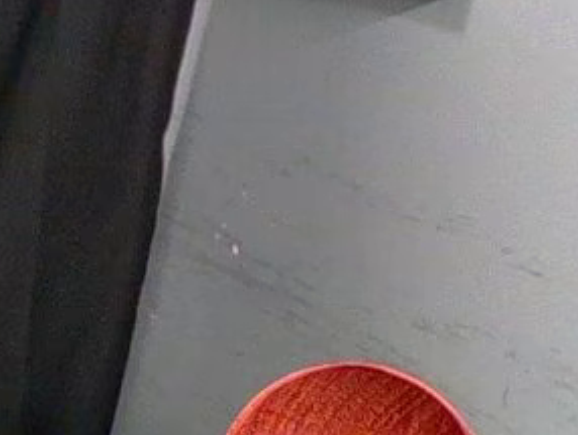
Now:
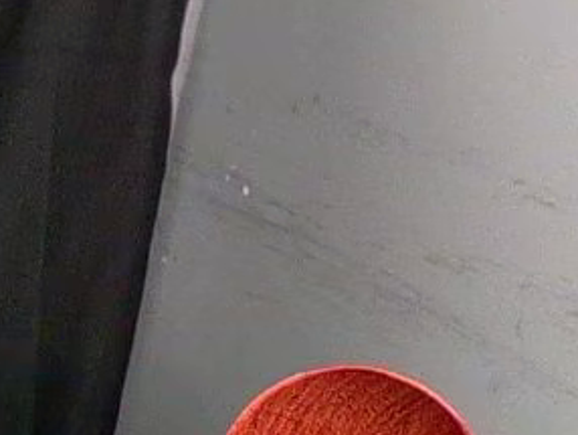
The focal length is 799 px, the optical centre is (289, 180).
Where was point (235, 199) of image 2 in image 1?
[224, 257]
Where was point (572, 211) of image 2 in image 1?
[560, 282]
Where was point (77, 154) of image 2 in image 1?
[69, 210]
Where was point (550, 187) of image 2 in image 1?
[538, 256]
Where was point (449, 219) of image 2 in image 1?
[438, 285]
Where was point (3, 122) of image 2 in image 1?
out of view
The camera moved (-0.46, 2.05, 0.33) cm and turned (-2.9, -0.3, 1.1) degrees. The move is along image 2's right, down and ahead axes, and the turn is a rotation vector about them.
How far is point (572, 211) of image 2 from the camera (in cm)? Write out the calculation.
In image 1: (560, 282)
Lens distortion: small
With the camera's turn undone = (560, 282) rotated by (2.9, 0.3, -1.1) degrees = (565, 236)
Parallax in y = 236 - 211 = 25 px
Pixels from centre = 236 - 180 = 56 px
Depth = (focal length * move down - pixels from centre * move ahead) / parallax = (799 * 2.05 - 56 * 0.33) / 25 = (1637.95 - 18.48) / 25 = 1619.47 / 25 = 64.8 cm
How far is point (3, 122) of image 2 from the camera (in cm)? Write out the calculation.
In image 1: out of view, so can't triangulate
Depth by eye ≈ 80.3 cm
